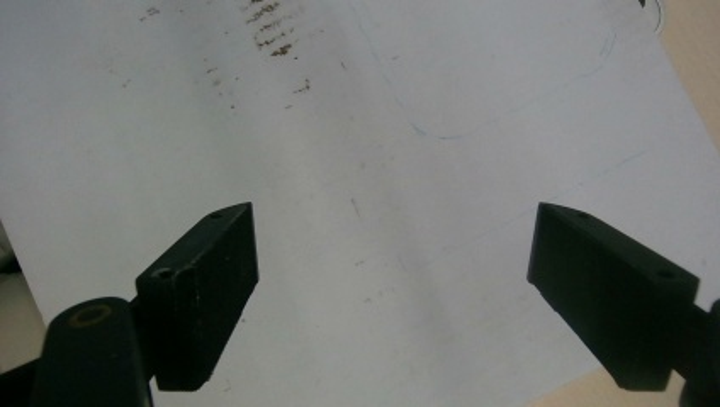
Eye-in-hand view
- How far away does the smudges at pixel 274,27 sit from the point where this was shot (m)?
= 0.277
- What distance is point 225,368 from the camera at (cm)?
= 26.0
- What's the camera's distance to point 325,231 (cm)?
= 26.7
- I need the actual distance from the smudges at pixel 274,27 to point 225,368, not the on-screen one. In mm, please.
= 252
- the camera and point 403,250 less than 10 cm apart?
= No.
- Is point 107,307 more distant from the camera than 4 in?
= No.
